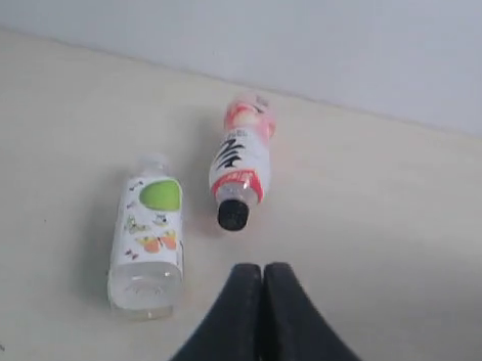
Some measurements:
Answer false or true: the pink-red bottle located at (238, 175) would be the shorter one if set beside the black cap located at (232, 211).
false

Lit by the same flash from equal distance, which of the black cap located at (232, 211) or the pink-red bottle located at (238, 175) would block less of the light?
the black cap

